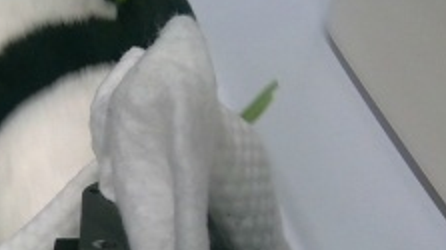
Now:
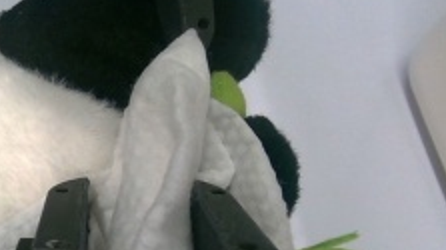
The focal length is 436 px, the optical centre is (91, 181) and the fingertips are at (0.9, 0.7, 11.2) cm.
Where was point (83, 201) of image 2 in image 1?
[28, 76]
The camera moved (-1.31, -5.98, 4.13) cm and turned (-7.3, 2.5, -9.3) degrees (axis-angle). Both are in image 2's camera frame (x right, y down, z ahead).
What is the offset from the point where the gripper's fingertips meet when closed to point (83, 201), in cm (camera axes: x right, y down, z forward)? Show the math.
In image 1: (28, 76)
Lens distortion: small
Corrected for the turn = (28, 76) rotated by (7.3, -2.5, 9.3) degrees = (29, 3)
Parallax in y = 3 - 201 = -198 px
Pixels from centre = 3 - 181 = -178 px
Depth = (focal length · move down - pixels from centre · move ahead) / parallax = (436 · (-5.98) - (-178) · 4.13) / (-198) = (-2607.28 - (-735.14)) / (-198) = -1872.14 / (-198) = 9.5 cm
Right of the camera = (x - centre x) · depth / focal length = (83 - 91) · 9.5 / 436 = -0.2 cm
Down from the camera = (y - centre y) · depth / focal length = (201 - 181) · 9.5 / 436 = 0.4 cm
From the fingertips = (right, down, depth) - fingertips = (-0.2, 0.4, 9.5) - (0.9, 0.7, 11.2) = (-1.1, -0.3, -1.7) cm
Between the fingers? yes
